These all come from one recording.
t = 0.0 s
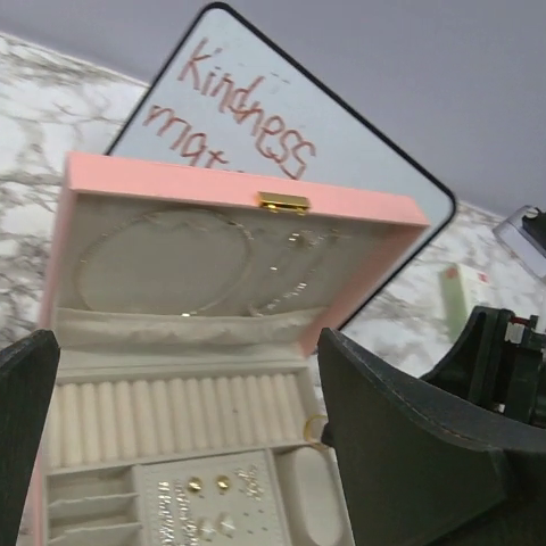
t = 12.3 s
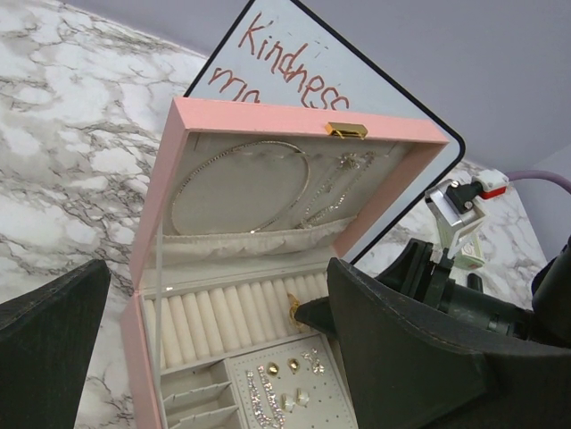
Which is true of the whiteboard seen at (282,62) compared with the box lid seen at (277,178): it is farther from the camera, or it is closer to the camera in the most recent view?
Farther.
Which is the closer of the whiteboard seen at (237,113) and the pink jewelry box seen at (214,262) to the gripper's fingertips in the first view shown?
The pink jewelry box.
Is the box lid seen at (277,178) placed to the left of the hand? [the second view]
No.
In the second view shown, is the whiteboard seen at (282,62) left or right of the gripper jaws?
Right.
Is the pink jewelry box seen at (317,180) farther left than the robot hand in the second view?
No.
